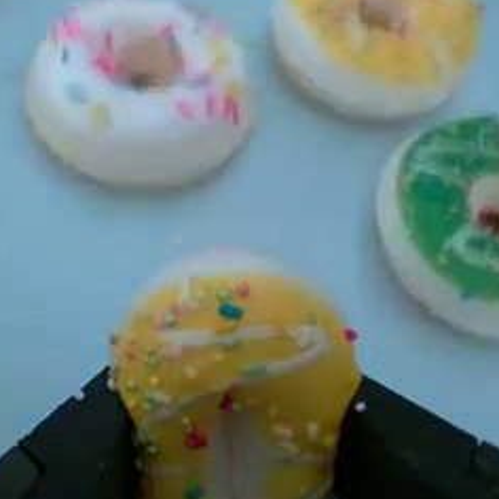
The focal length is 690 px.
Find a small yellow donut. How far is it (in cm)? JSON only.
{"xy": [235, 371], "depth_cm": 8.1}
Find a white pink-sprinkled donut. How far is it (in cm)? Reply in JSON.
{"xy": [136, 81], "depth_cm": 12.8}
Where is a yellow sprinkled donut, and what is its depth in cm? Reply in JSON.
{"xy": [375, 17], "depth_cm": 13.3}
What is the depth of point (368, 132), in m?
0.135
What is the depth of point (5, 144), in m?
0.127
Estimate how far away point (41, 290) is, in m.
0.121
